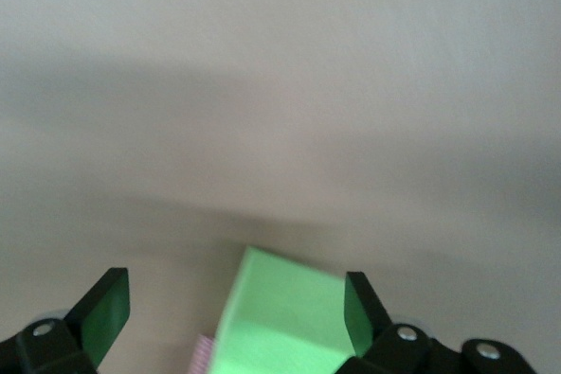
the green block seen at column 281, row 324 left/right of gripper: right
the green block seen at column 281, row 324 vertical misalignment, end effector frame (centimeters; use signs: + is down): 1.0
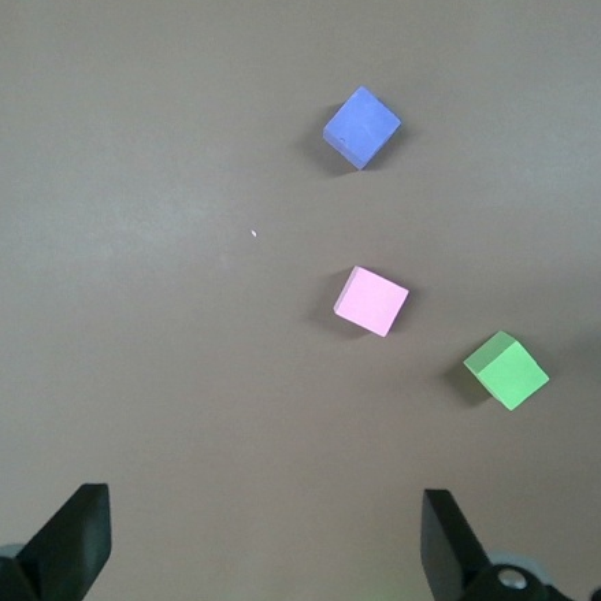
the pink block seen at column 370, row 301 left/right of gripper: right
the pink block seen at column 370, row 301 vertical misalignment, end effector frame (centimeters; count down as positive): -3.9
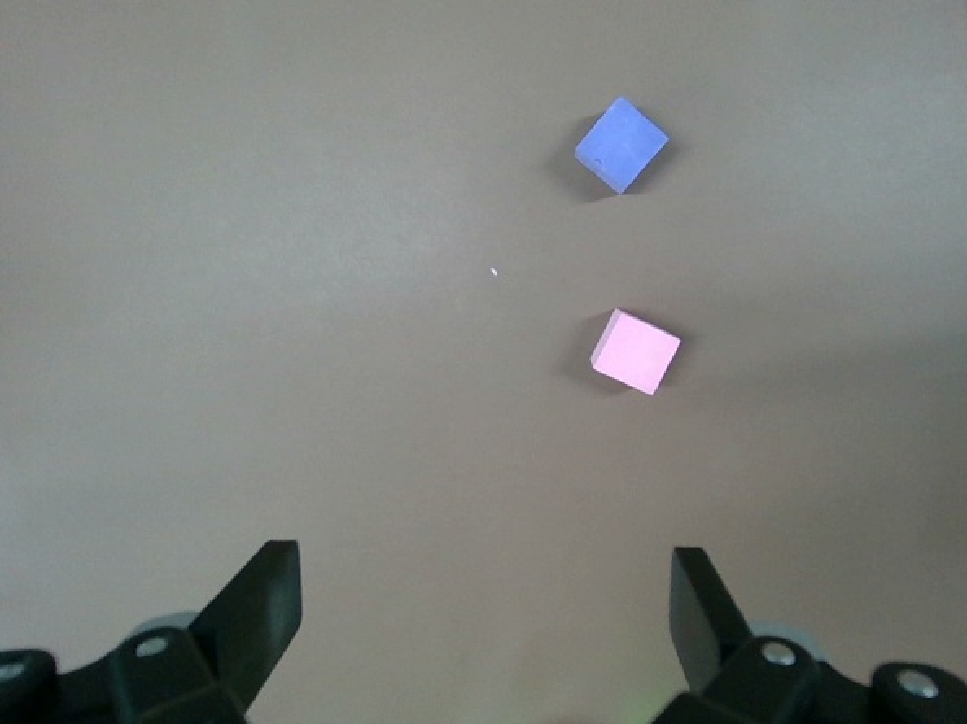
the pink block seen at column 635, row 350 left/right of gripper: right
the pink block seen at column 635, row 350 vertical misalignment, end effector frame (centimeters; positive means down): -1.5
